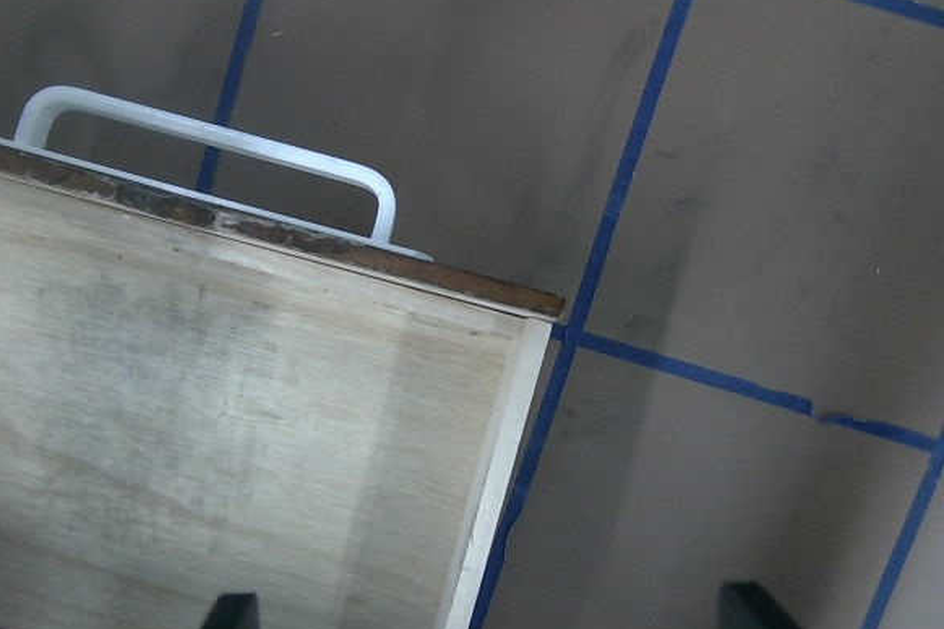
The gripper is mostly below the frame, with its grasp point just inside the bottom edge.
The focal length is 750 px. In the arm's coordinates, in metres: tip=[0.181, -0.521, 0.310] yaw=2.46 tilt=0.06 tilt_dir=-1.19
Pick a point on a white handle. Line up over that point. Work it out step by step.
White handle: at (52, 101)
Spot straight below the gripper: (478, 423)
Offset right in the image ≈ -0.184 m
Offset up in the image ≈ 0.149 m
Image right, in the arm's axes = (cos(yaw), sin(yaw)) = (cos(2.46), sin(2.46)) = (-0.777, 0.630)
Image up, in the arm's axes = (-sin(yaw), cos(yaw)) = (-0.630, -0.777)
Move = offset right × image right + offset up × image up = -0.184 × (-0.777, 0.630) + 0.149 × (-0.630, -0.777) = (0.049, -0.232) m
New position = tip + move = (0.181, -0.521) + (0.049, -0.232) = (0.230, -0.753) m
Distance to move = √(0.049² + (-0.232)²) = 0.237 m
Already lined up (within 0.02 m)? 0.237 ≥ 0.02, so no
